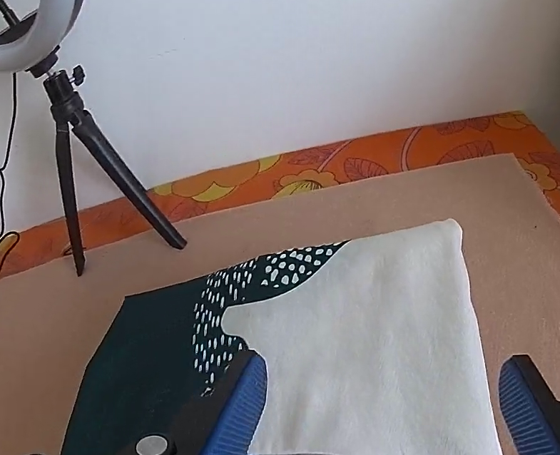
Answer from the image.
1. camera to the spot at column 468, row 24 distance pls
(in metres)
Around 0.397 m.
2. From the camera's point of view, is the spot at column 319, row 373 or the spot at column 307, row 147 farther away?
The spot at column 307, row 147 is the farther one.
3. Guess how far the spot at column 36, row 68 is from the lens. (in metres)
0.322 m or so.
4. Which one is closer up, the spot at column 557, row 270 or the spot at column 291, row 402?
That would be the spot at column 291, row 402.
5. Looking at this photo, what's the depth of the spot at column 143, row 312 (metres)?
That's 0.301 m.
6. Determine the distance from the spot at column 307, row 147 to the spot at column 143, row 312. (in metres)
0.283 m or so.
